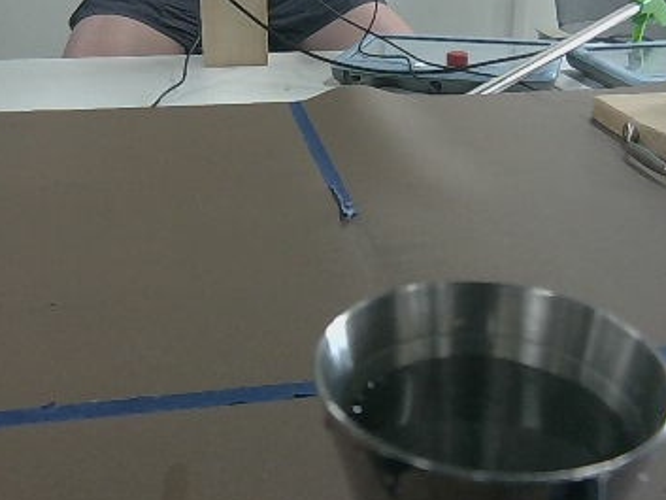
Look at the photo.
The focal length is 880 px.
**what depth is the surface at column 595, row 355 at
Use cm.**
roughly 12.8cm

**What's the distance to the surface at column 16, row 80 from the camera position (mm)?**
roughly 1195mm

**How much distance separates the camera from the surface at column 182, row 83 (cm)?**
roughly 117.3cm

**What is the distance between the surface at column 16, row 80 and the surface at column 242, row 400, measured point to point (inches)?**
roughly 39.6in

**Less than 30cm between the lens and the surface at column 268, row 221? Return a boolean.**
false

